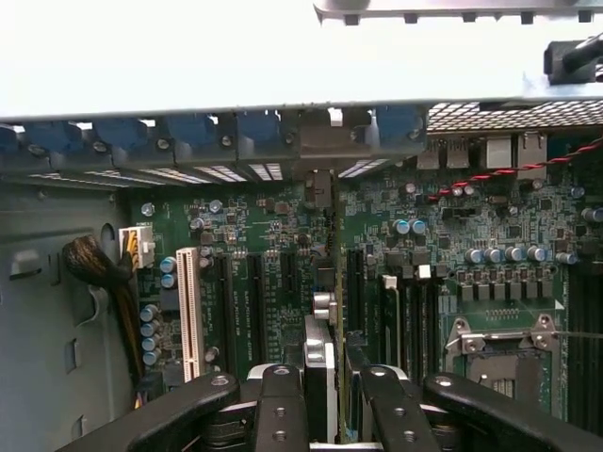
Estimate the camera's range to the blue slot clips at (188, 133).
Roughly 0.109 metres from the viewpoint.
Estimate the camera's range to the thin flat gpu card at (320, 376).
Roughly 0.118 metres from the viewpoint.
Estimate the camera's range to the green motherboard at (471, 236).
Roughly 0.234 metres from the viewpoint.
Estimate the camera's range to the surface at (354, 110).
Roughly 0.117 metres from the viewpoint.
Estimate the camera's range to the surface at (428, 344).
Roughly 0.234 metres from the viewpoint.
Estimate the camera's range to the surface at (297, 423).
Roughly 0.080 metres from the viewpoint.
